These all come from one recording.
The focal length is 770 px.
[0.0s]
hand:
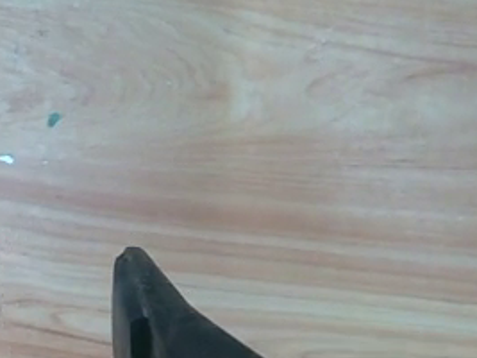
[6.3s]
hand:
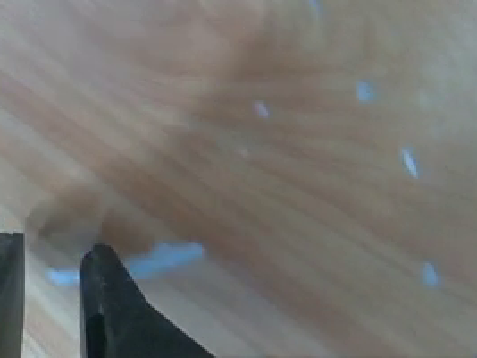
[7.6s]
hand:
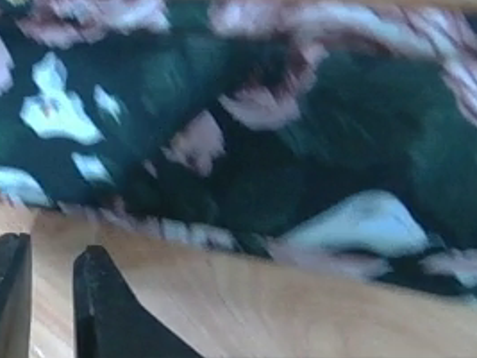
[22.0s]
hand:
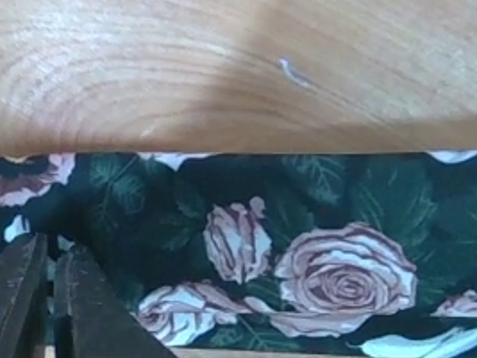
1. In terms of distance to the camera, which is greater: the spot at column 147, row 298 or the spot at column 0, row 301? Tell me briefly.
the spot at column 147, row 298
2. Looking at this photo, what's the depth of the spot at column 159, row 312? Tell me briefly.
The spot at column 159, row 312 sits about 146 millimetres away.
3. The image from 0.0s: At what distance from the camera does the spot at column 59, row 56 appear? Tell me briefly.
277 millimetres from the camera.
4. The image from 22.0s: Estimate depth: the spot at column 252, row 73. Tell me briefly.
The depth is 145 millimetres.
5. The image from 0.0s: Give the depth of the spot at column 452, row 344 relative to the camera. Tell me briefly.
The spot at column 452, row 344 sits about 296 millimetres away.
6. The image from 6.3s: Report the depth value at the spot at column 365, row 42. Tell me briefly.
I'd say 123 millimetres.
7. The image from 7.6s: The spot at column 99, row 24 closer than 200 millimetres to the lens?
yes
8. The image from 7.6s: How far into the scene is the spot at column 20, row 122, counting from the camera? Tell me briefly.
The spot at column 20, row 122 sits about 125 millimetres away.
